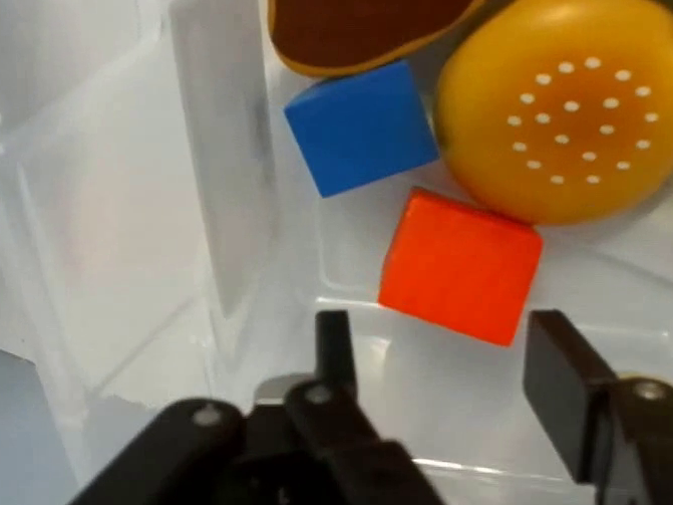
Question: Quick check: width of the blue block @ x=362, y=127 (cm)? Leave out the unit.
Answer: 3.7

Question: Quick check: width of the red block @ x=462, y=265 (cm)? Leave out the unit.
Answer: 4.5

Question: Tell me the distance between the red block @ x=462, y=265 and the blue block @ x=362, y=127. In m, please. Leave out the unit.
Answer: 0.054

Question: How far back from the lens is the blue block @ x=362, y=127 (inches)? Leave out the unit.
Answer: 8.2

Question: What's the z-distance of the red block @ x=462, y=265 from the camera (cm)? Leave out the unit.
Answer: 22.7

